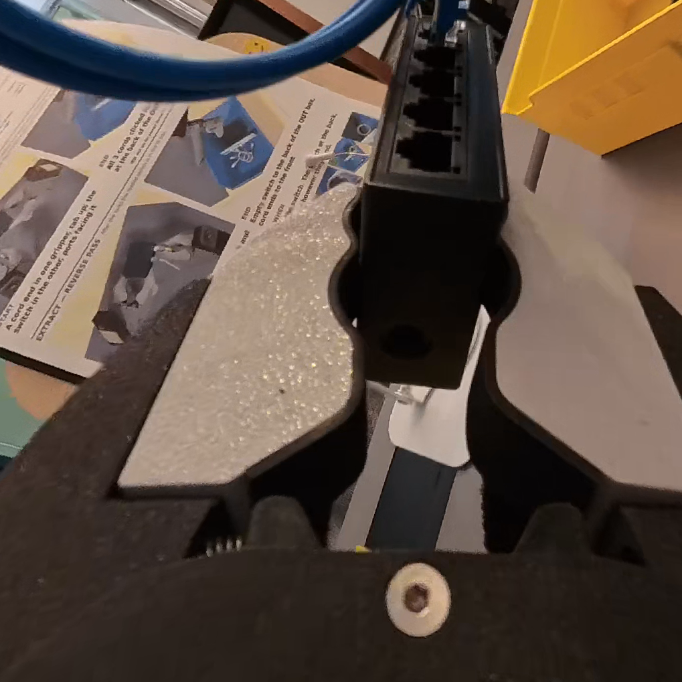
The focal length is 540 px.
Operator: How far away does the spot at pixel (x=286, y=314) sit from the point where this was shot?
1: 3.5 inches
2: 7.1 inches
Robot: 1
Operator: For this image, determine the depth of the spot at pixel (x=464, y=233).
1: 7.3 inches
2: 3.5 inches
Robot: 2
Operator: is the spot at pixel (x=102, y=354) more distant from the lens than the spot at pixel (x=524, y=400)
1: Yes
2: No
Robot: 1
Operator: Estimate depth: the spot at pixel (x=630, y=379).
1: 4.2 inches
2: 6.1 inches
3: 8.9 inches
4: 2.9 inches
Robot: 4
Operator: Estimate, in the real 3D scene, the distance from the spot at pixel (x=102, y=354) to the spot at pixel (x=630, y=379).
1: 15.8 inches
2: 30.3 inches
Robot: 1
